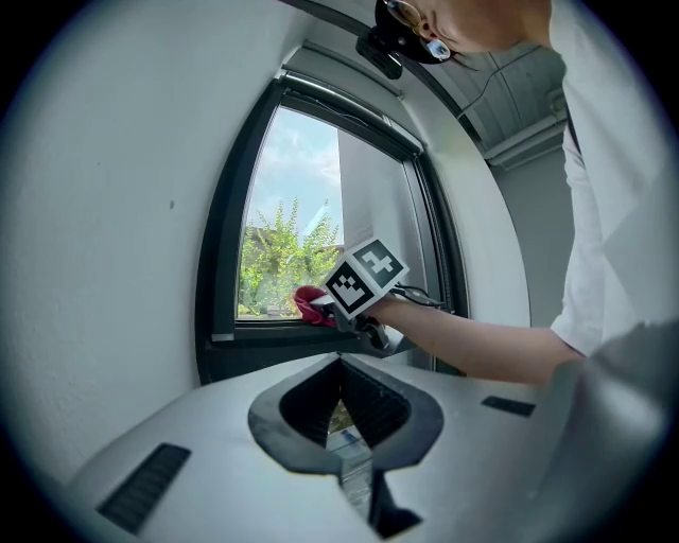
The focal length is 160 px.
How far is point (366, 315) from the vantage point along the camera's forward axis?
22.3 centimetres

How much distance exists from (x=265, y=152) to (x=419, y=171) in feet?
2.21

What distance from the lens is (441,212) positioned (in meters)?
0.58

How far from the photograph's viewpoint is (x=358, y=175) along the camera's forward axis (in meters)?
0.56

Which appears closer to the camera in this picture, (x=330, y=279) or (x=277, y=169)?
(x=330, y=279)

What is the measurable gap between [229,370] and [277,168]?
1.611 feet

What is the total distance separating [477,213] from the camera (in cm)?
47.4

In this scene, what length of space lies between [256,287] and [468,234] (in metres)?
0.74

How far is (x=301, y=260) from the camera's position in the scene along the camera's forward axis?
1.302 ft

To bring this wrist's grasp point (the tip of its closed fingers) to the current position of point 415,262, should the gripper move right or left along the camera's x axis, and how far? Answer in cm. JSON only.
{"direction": "right", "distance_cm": 32.9}

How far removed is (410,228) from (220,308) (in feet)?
2.42

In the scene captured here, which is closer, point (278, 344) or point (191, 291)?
point (191, 291)

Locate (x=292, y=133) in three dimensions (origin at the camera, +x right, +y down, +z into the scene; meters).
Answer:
(-0.153, -0.483, 0.432)

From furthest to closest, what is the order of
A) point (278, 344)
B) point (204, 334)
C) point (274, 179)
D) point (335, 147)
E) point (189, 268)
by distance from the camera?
point (335, 147)
point (274, 179)
point (278, 344)
point (204, 334)
point (189, 268)

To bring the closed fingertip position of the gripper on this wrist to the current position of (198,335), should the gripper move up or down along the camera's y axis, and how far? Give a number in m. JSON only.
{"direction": "down", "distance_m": 0.026}

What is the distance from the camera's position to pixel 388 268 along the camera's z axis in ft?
0.60

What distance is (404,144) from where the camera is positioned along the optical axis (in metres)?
0.60

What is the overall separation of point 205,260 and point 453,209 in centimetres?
81.8

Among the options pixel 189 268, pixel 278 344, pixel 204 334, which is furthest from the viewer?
pixel 278 344

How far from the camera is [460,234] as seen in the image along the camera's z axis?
0.54m

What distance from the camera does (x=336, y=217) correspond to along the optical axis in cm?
47.7

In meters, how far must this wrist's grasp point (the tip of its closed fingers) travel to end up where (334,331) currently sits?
0.19

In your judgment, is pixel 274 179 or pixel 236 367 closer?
pixel 236 367

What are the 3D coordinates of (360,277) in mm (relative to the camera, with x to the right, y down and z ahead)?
(25, 4, 173)

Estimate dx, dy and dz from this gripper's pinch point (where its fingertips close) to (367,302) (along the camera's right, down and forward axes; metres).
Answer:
(0.027, -0.020, 0.067)

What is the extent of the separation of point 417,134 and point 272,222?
2.755 ft

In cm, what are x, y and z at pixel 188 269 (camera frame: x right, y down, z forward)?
(-16.2, -0.4, 13.6)
